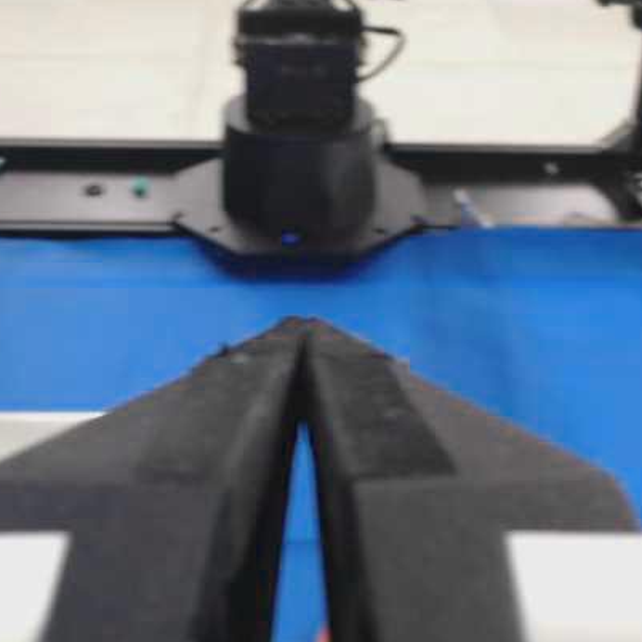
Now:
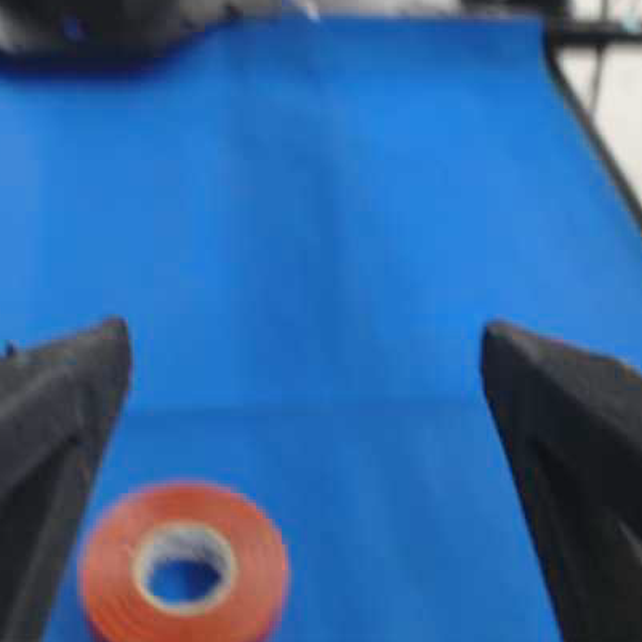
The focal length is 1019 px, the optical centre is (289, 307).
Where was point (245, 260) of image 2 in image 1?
hidden
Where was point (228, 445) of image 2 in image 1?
hidden
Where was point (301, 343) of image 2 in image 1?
hidden
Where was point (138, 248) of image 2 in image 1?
hidden
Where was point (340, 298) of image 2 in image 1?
hidden
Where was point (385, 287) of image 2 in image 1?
hidden
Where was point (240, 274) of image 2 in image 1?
hidden
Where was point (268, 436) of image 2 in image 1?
hidden
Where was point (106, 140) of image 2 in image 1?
hidden
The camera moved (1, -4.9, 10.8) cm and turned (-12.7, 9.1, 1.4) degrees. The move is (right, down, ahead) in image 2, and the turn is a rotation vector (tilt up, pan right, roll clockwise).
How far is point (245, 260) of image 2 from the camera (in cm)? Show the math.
Match in image 1: hidden, so can't triangulate
Estimated depth ≈ 52.9 cm
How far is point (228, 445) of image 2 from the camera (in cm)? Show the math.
Match in image 1: hidden, so can't triangulate
Estimated depth ≈ 44.5 cm
